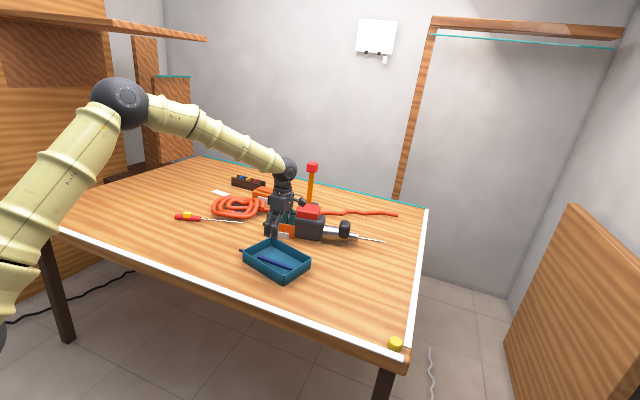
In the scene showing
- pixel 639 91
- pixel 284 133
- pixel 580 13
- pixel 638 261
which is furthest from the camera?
pixel 284 133

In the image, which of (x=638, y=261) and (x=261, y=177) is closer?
(x=638, y=261)

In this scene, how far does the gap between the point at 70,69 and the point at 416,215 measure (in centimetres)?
219.2

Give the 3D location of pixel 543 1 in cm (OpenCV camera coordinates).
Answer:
(126.2, -112.1, 174.7)

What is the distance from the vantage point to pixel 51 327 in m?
1.73

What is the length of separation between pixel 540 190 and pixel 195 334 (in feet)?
7.77

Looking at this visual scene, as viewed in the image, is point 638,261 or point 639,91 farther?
point 639,91

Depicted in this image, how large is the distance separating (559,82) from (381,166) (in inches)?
46.62

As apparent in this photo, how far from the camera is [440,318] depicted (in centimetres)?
213.7

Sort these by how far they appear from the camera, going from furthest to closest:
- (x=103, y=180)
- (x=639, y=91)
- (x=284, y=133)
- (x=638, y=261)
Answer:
(x=284, y=133)
(x=103, y=180)
(x=639, y=91)
(x=638, y=261)

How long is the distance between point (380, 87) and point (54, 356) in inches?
97.57

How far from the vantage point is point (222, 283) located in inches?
41.91

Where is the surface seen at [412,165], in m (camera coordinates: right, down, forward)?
(0.690, -0.258, 2.310)

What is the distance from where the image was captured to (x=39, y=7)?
161.8 cm

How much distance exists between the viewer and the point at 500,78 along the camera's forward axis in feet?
6.36

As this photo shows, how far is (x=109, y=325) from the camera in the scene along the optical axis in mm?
1787

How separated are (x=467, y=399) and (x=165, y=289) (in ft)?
6.34

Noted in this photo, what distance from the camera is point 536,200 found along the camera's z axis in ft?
6.88

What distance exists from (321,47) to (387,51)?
0.49 metres

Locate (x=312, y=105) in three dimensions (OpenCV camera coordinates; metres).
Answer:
(-0.059, -0.741, 2.427)

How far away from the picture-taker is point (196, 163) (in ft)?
7.14

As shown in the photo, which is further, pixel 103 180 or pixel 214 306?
pixel 103 180

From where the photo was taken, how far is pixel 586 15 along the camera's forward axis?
5.592 feet
